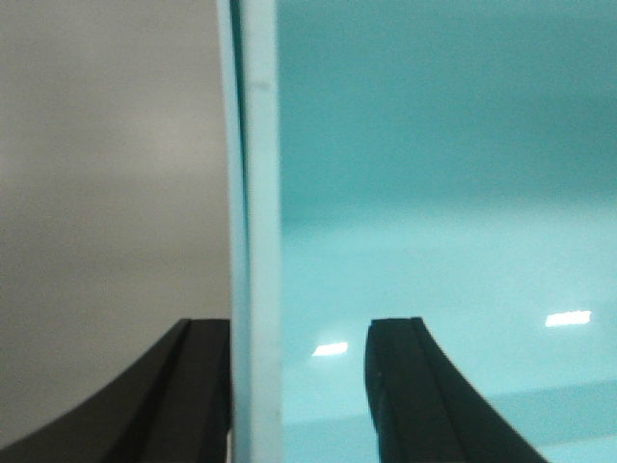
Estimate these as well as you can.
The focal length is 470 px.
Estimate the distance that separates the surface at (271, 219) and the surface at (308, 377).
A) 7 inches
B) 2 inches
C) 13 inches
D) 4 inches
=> A
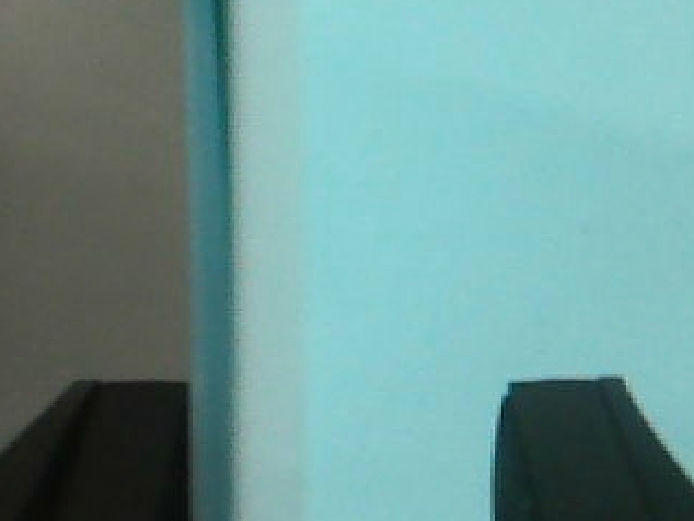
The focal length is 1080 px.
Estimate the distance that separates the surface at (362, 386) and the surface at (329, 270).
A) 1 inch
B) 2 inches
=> A
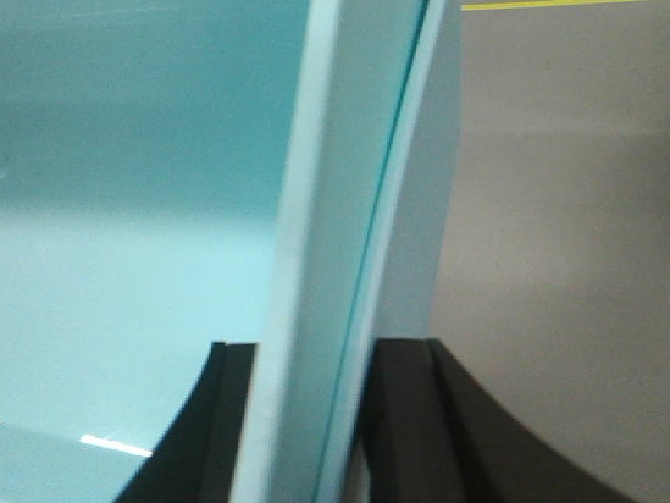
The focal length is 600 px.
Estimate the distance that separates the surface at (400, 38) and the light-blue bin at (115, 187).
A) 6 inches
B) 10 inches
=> A
